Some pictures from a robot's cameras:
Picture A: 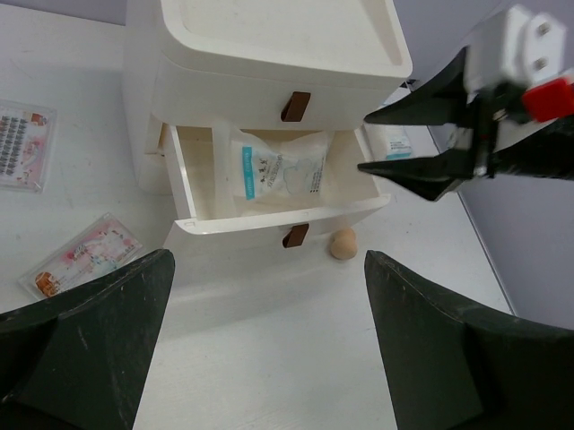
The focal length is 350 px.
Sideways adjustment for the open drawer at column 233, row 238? 43 mm left
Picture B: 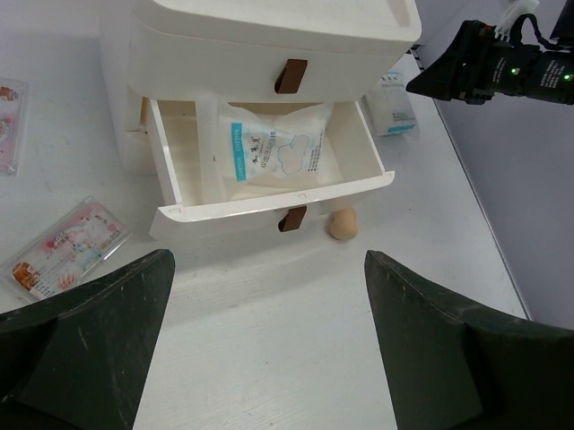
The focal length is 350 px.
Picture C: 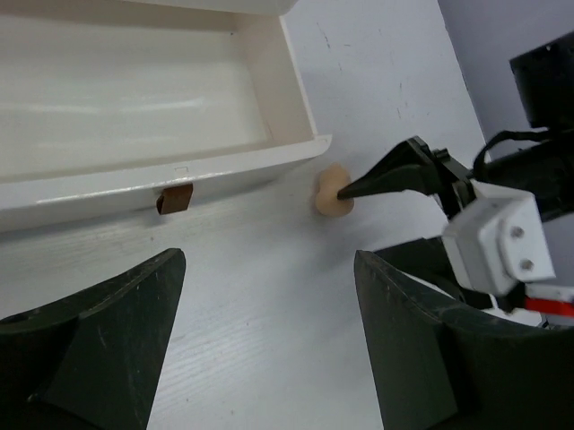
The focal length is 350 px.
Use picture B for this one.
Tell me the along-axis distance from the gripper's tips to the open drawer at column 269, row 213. 134 mm
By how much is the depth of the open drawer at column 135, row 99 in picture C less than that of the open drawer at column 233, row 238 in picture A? 71 mm
